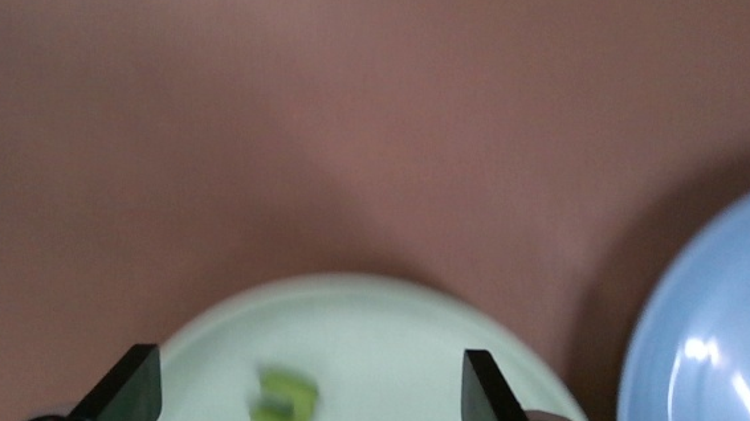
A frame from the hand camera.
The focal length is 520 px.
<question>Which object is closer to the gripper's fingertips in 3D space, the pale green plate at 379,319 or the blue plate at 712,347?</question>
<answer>the pale green plate</answer>
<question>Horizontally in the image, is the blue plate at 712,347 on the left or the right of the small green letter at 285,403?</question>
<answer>right</answer>
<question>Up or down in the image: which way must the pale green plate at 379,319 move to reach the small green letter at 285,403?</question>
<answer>down</answer>
